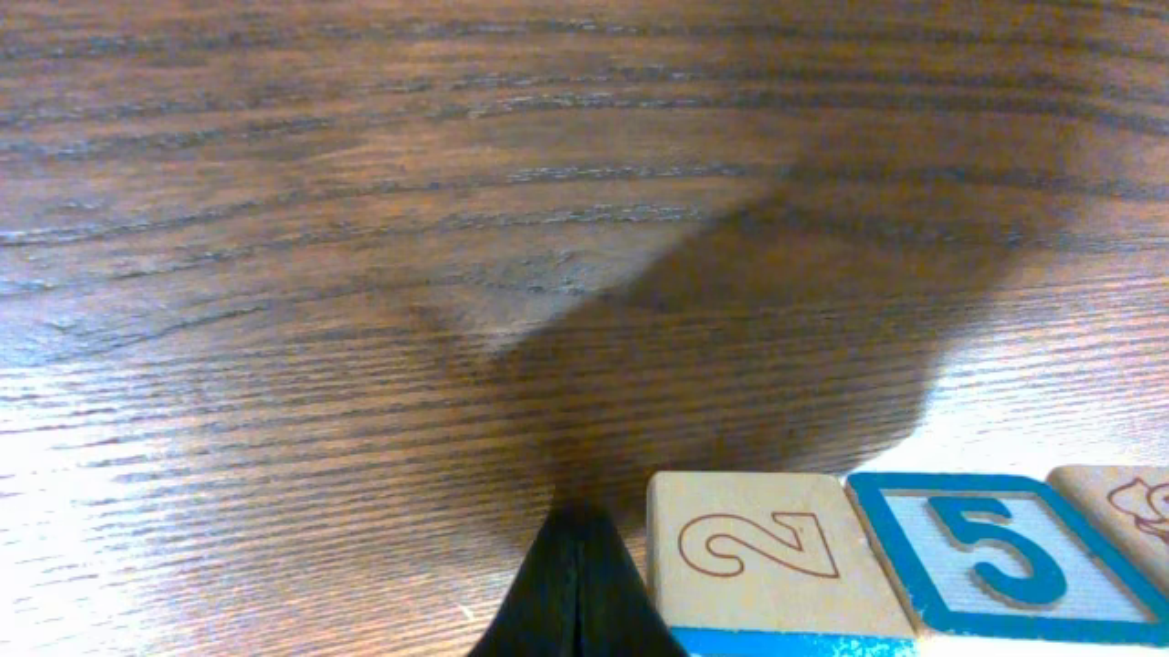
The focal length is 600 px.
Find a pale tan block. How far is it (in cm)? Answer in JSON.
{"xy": [764, 564], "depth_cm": 8.0}
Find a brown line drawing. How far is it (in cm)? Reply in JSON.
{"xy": [793, 544], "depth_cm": 8.3}
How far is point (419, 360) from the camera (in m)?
0.080
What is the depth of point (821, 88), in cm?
8.3
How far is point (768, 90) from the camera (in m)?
0.080
